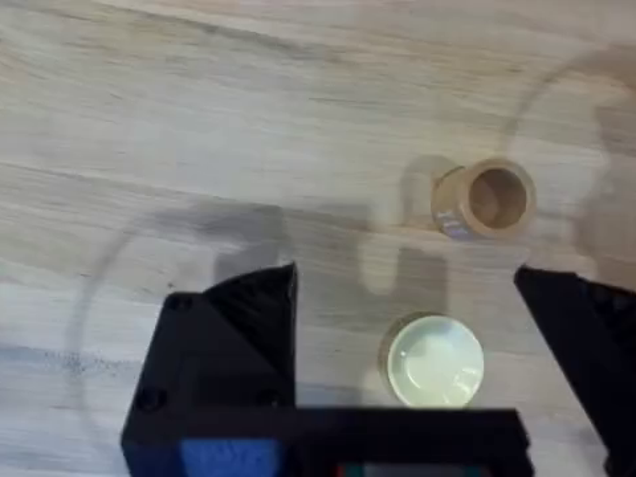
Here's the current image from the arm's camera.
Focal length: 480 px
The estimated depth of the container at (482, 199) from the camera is 39 centimetres.
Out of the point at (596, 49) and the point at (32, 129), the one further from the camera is the point at (596, 49).
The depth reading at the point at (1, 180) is 36 centimetres.
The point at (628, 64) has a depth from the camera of 43 centimetres.
